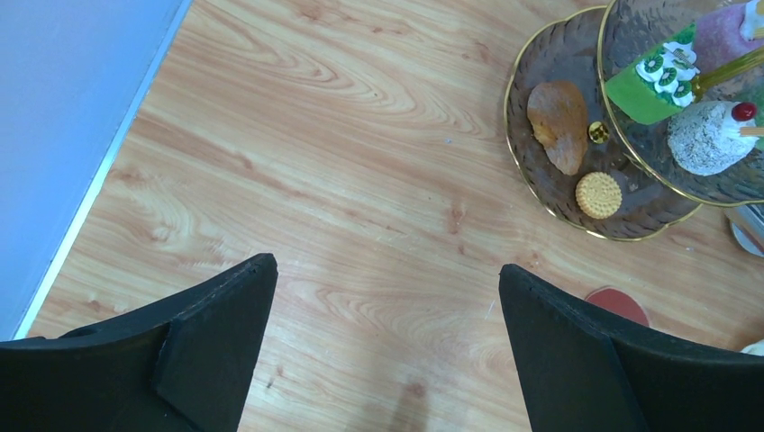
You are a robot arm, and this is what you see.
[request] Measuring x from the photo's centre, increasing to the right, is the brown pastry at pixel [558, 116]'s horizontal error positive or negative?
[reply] positive
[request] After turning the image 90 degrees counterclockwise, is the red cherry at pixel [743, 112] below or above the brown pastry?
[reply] above
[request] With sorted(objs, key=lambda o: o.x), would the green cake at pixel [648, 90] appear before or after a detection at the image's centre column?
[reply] after
